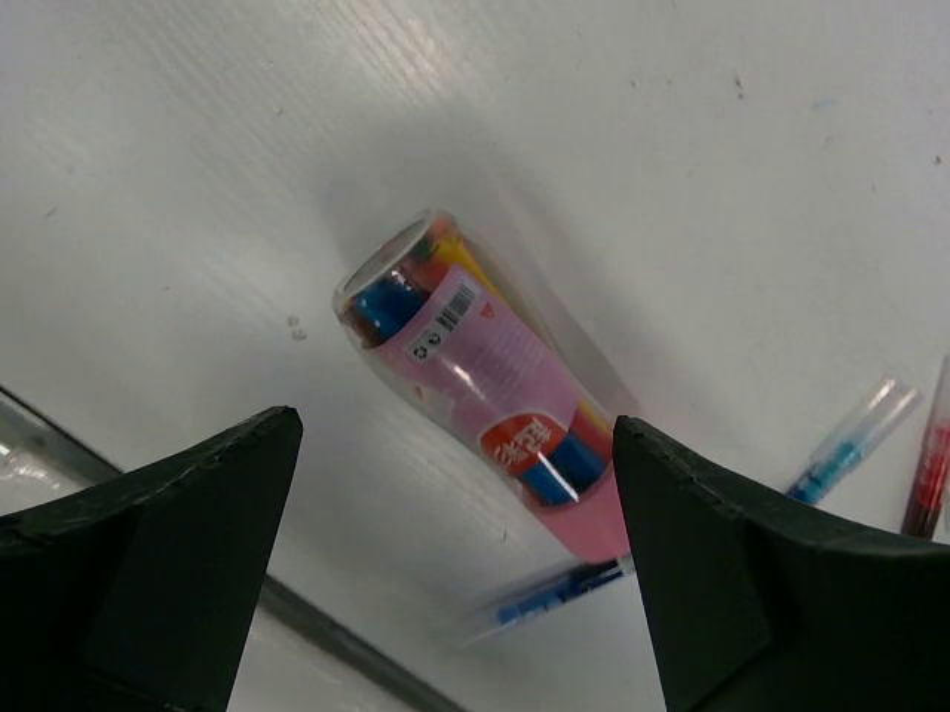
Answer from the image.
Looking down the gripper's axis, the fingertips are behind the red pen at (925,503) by 0.027 m.
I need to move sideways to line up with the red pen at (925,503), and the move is 0.195 m right.
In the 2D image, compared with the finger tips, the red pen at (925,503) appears lower.
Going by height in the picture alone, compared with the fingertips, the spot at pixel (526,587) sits lower.
